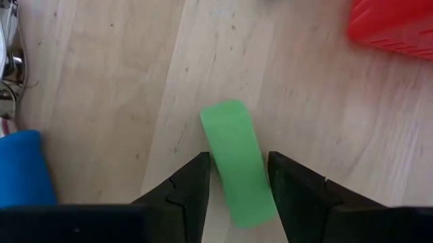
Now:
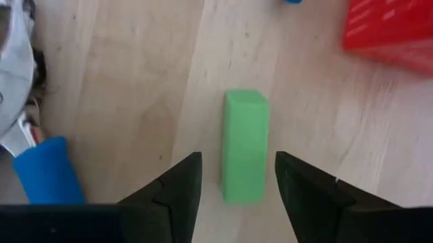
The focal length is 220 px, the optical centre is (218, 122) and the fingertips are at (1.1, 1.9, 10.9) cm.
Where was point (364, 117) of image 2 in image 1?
[379, 118]
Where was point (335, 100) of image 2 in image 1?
[341, 100]
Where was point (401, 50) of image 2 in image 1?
[413, 34]
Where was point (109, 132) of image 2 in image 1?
[84, 128]
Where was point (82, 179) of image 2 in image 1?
[56, 177]
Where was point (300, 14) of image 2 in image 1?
[295, 4]
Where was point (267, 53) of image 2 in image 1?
[257, 46]
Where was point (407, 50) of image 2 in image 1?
[420, 33]
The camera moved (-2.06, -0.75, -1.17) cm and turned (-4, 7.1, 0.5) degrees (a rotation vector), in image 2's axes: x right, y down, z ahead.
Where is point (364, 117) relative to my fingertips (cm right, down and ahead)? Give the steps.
Match in image 1: (379, 118)
Lens distortion: small
Corrected for the turn = (379, 118) rotated by (4, -7.1, -0.5) degrees = (341, 102)
Disparity in x = 341 − 364 = -23 px
Pixels from centre = 341 − 218 = 123 px
Depth = (focal length × move right − pixels from centre × move ahead) ÷ disparity = (220 × (-2.06) − 123 × (-1.17)) ÷ (-23) = (-453.2 − (-143.91)) ÷ (-23) = -309.29 ÷ (-23) = 13.4 cm
Right of the camera = (x − centre x) × depth ÷ focal length = (364 − 218) × 13.4 ÷ 220 = 8.9 cm
Down from the camera = (y − centre y) × depth ÷ focal length = (117 − 122) × 13.4 ÷ 220 = -0.3 cm
From the fingertips = (right, down, depth) − fingertips = (8.9, -0.3, 13.4) − (1.1, 1.9, 10.9) = (7.8, -2.2, 2.5) cm
Between the fingers? no
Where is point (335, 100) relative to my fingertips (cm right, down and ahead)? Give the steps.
Match in image 1: (341, 100)
Lens distortion: small
Corrected for the turn = (341, 100) rotated by (4, -7.1, -0.5) degrees = (308, 85)
Disparity in x = 308 − 335 = -27 px
Pixels from centre = 308 − 218 = 90 px
Depth = (focal length × move right − pixels from centre × move ahead) ÷ disparity = (220 × (-2.06) − 90 × (-1.17)) ÷ (-27) = (-453.2 − (-105.3)) ÷ (-27) = -347.9 ÷ (-27) = 12.9 cm
Right of the camera = (x − centre x) × depth ÷ focal length = (335 − 218) × 12.9 ÷ 220 = 6.9 cm
Down from the camera = (y − centre y) × depth ÷ focal length = (100 − 122) × 12.9 ÷ 220 = -1.3 cm
From the fingertips = (right, down, depth) − fingertips = (6.9, -1.3, 12.9) − (1.1, 1.9, 10.9) = (5.8, -3.2, 2.0) cm
Between the fingers? no
